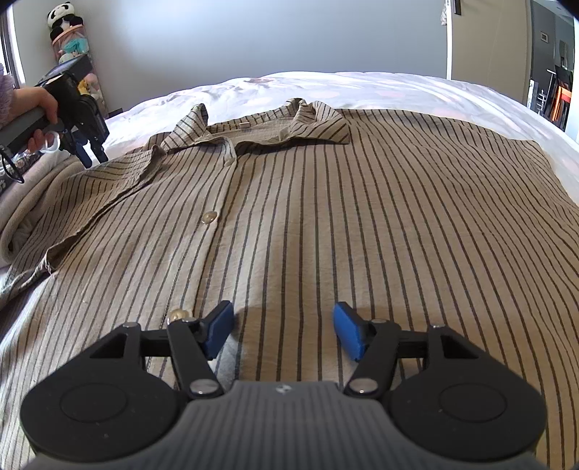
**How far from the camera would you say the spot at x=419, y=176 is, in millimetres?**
247 millimetres

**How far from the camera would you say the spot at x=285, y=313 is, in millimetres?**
157 millimetres

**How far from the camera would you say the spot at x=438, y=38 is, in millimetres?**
1093 millimetres

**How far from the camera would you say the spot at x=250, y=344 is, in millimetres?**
142 millimetres

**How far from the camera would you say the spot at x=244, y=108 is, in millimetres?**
524 millimetres

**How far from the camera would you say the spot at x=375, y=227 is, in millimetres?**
203 millimetres

